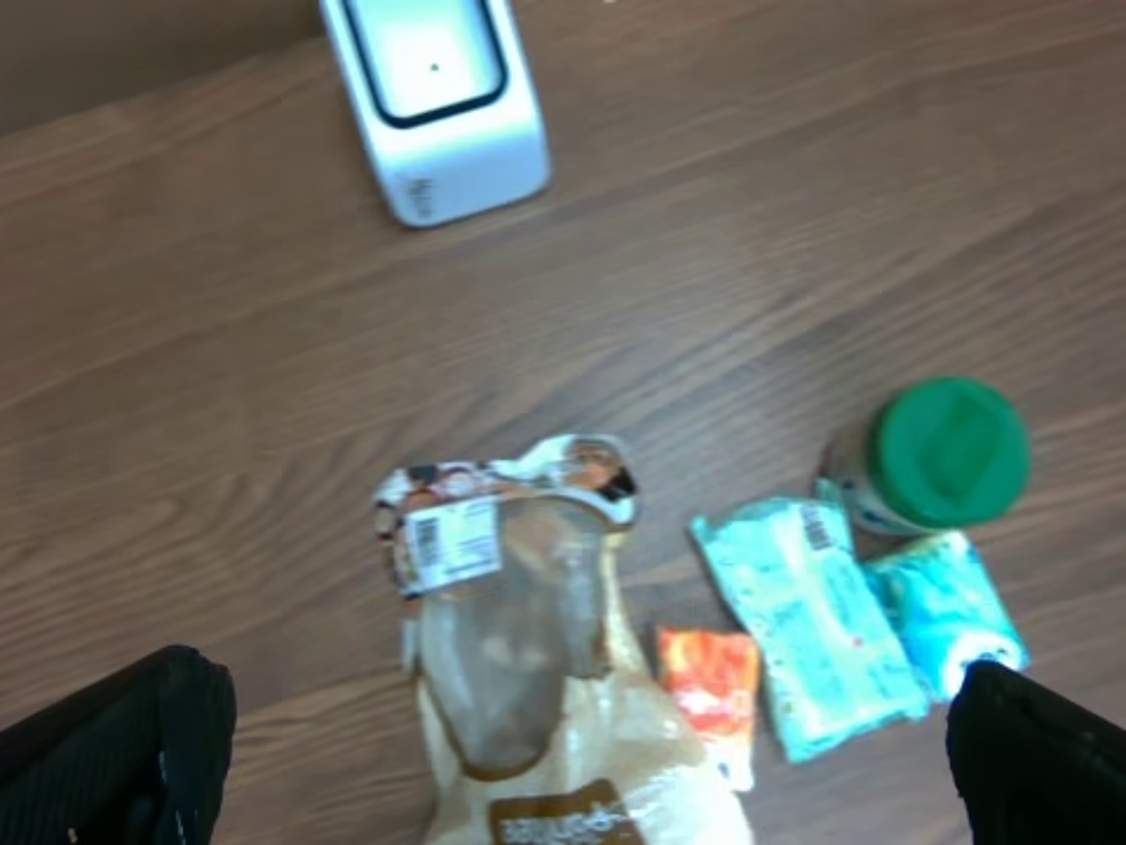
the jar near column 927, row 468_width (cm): 8.7
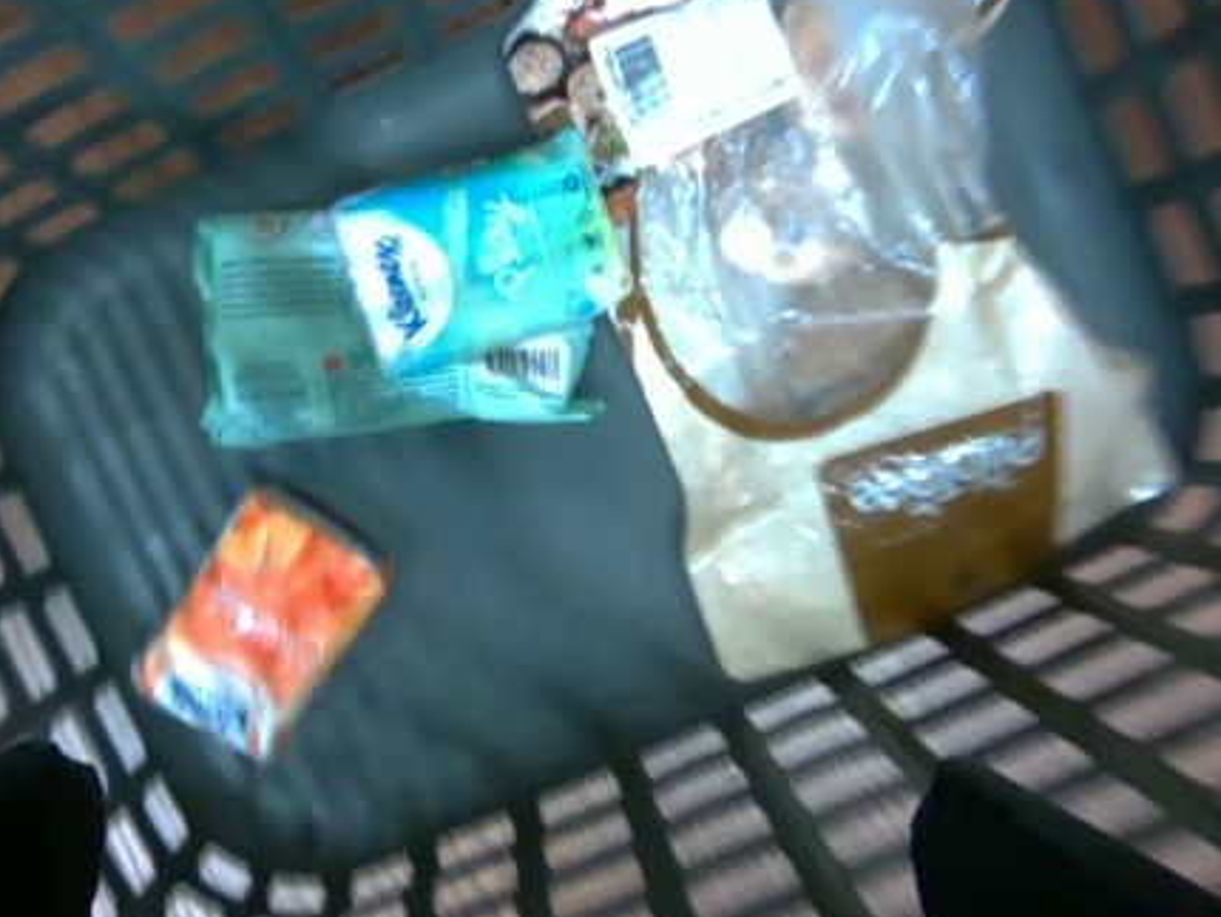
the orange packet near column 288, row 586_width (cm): 5.0
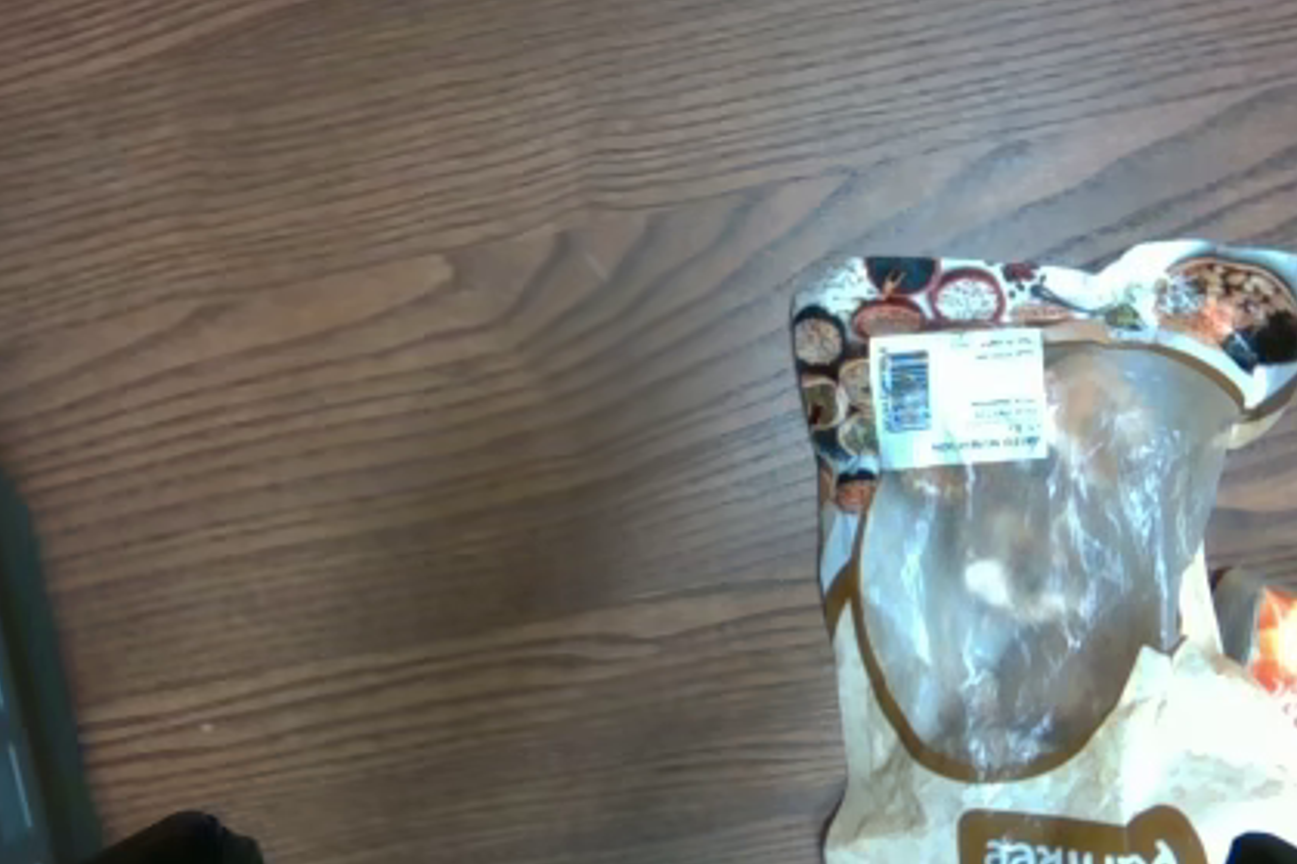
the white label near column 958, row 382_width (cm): 4.7
